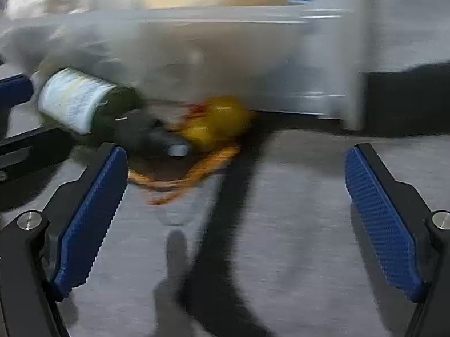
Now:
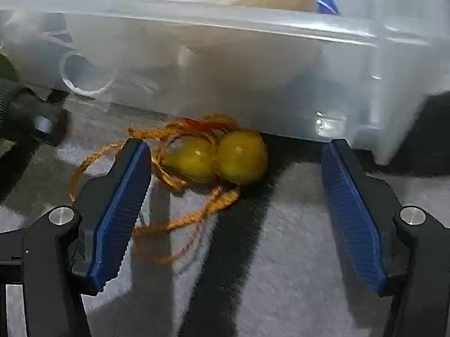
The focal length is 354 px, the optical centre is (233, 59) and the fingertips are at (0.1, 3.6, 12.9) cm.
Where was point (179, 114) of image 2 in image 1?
[194, 101]
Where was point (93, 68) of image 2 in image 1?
[125, 70]
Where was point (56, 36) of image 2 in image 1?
[92, 47]
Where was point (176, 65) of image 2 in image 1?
[188, 63]
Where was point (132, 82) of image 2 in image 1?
[156, 79]
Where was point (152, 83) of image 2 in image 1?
[171, 78]
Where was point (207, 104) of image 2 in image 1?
[214, 91]
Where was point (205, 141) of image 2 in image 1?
[210, 118]
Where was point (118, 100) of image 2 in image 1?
[148, 95]
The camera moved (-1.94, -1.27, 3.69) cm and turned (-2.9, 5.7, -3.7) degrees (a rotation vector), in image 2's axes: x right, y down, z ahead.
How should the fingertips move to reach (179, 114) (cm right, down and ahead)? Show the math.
In image 1: (194, 101)
Lens distortion: small
Corrected for the turn = (194, 101) rotated by (2.9, -5.7, 3.7) degrees = (156, 80)
Disparity in y = 80 - 114 = -34 px
Pixels from centre = 80 - 59 = 21 px
Depth = (focal length * move down - pixels from centre * move ahead) / disparity = (354 * (-1.27) - 21 * 3.69) / (-34) = (-449.58 - 77.49) / (-34) = -527.07 / (-34) = 15.5 cm
Right of the camera = (x - centre x) * depth / focal length = (179 - 233) * 15.5 / 354 = -2.4 cm
Down from the camera = (y - centre y) * depth / focal length = (114 - 59) * 15.5 / 354 = 2.4 cm
From the fingertips = (right, down, depth) - fingertips = (-2.4, 2.4, 15.5) - (0.1, 3.6, 12.9) = (-2.5, -1.2, 2.6) cm
Would the fingertips close on that exact spot? no
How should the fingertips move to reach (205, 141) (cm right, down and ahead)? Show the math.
In image 1: (210, 118)
Lens distortion: small
Corrected for the turn = (210, 118) rotated by (2.9, -5.7, 3.7) degrees = (171, 98)
Disparity in y = 98 - 141 = -43 px
Pixels from centre = 98 - 59 = 39 px
Depth = (focal length * move down - pixels from centre * move ahead) / disparity = (354 * (-1.27) - 39 * 3.69) / (-43) = (-449.58 - 143.91) / (-43) = -593.49 / (-43) = 13.8 cm
Right of the camera = (x - centre x) * depth / focal length = (205 - 233) * 13.8 / 354 = -1.1 cm
Down from the camera = (y - centre y) * depth / focal length = (141 - 59) * 13.8 / 354 = 3.2 cm
From the fingertips = (right, down, depth) - fingertips = (-1.1, 3.2, 13.8) - (0.1, 3.6, 12.9) = (-1.2, -0.4, 0.9) cm
Would the fingertips close on that exact spot? maybe
